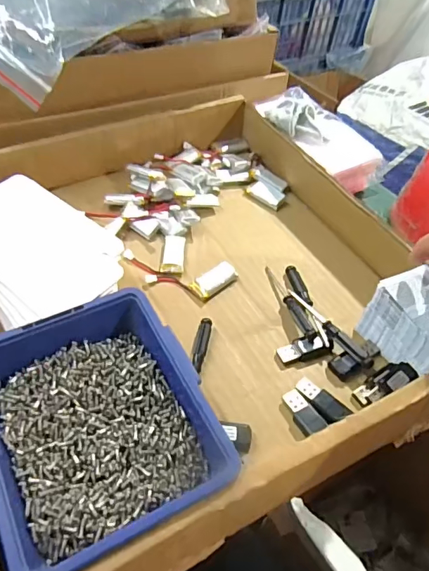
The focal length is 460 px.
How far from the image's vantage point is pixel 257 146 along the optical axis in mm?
537

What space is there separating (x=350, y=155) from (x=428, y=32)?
1245mm

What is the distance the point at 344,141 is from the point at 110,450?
385 mm

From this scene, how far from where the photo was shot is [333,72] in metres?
1.64

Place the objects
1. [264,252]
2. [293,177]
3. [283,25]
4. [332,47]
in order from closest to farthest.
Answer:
[264,252], [293,177], [283,25], [332,47]

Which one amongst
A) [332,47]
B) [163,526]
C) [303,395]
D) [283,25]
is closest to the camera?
[163,526]

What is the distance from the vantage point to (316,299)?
0.41m

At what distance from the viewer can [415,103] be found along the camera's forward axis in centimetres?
109.9

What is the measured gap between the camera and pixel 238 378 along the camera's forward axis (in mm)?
349

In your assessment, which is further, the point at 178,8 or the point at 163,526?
the point at 178,8

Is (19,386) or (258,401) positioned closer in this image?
(19,386)

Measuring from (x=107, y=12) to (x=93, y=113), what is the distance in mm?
104

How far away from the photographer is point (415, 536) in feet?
2.93

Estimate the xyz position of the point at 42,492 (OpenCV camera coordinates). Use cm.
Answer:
(-9.4, 11.3, 24.9)

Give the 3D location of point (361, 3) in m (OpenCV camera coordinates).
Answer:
(0.467, -0.899, 1.499)

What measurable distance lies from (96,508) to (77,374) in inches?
3.28

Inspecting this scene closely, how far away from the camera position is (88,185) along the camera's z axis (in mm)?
489

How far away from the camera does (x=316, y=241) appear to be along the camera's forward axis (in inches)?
18.29

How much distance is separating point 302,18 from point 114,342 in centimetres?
141.9

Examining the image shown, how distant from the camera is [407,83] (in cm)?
113.6

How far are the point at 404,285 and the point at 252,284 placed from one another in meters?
0.12

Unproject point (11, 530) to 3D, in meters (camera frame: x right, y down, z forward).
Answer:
(-0.098, 0.119, 0.221)

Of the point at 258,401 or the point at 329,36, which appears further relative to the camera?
the point at 329,36
